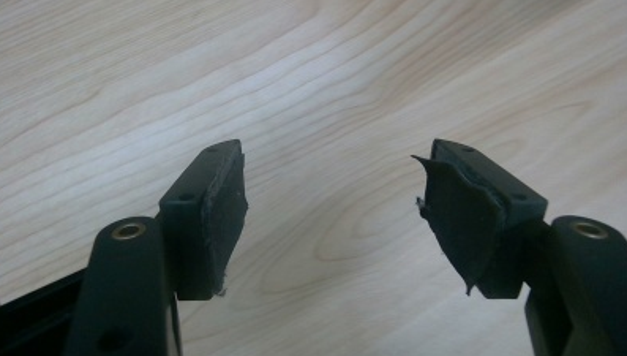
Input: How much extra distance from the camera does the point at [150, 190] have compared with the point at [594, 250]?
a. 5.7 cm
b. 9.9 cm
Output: b
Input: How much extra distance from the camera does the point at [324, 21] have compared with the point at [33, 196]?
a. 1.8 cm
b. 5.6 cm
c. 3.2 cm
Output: c
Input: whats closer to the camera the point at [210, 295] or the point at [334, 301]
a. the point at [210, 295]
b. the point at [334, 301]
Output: a
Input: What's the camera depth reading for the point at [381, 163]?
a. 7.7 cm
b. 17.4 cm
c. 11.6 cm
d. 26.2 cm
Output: b
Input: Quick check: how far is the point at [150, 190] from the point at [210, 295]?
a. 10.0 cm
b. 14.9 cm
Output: a
